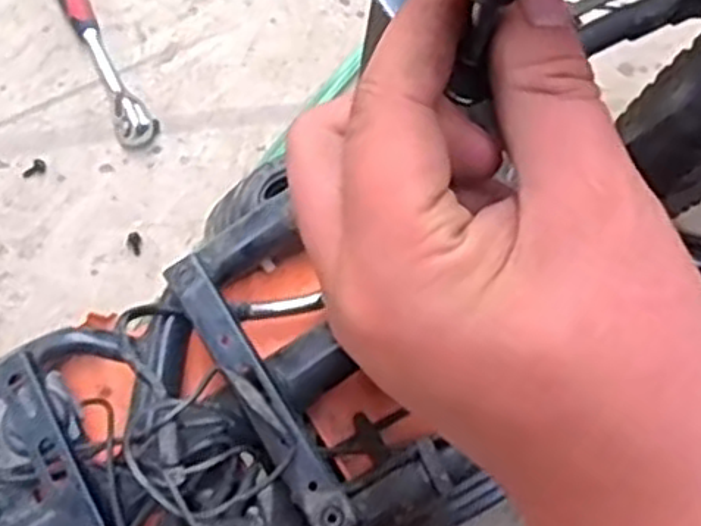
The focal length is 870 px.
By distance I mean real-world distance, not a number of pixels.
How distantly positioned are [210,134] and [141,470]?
18.19 inches

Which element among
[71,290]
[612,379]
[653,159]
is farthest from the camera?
[71,290]

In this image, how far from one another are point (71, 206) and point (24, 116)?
116 mm

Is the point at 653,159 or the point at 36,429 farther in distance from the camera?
the point at 653,159

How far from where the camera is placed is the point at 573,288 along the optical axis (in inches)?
7.13

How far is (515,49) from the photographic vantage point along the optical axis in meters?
0.197

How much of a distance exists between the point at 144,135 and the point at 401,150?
72.6 centimetres

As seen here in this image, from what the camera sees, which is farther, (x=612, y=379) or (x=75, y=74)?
(x=75, y=74)

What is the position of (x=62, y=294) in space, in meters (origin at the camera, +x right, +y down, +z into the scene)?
(-0.275, 0.029, 0.834)

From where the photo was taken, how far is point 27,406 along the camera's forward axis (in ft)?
1.768

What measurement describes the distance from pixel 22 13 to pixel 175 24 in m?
0.171

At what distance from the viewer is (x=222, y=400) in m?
0.535

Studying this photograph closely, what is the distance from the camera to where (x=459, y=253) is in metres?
0.182

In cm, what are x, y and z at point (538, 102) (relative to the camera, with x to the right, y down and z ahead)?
(4.2, -3.6, 19.4)

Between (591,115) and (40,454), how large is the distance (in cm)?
44.0

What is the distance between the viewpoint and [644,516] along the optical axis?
0.187m

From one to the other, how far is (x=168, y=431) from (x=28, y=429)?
91mm

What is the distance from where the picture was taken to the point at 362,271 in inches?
7.33

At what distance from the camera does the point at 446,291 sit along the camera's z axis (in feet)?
0.594

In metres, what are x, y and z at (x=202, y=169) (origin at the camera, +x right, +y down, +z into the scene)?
(-0.152, -0.096, 0.884)

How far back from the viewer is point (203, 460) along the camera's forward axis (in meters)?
0.523

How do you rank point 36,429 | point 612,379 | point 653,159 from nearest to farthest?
point 612,379, point 36,429, point 653,159
